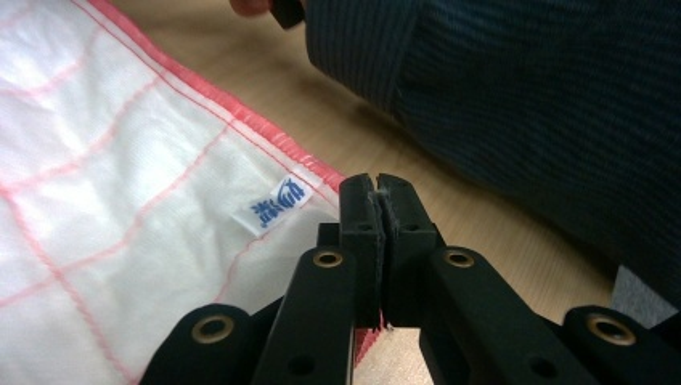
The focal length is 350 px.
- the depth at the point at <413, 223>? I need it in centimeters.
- roughly 8.1 cm
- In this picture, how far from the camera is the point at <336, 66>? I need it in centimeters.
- roughly 17.1 cm
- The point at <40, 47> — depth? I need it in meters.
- roughly 0.188 m
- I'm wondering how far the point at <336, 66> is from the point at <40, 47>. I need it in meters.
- roughly 0.162 m
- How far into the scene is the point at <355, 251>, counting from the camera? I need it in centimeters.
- roughly 8.0 cm
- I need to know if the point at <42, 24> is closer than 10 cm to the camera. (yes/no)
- no
